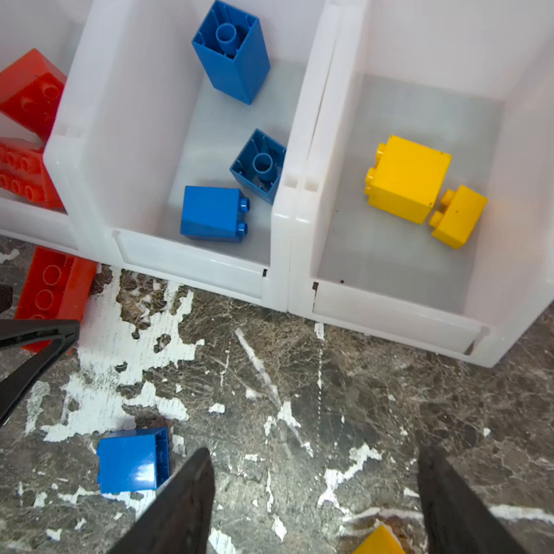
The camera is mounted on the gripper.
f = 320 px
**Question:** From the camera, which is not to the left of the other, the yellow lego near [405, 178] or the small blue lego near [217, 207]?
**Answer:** the yellow lego

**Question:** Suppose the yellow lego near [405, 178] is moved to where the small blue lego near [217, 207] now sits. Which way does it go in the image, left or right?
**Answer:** left

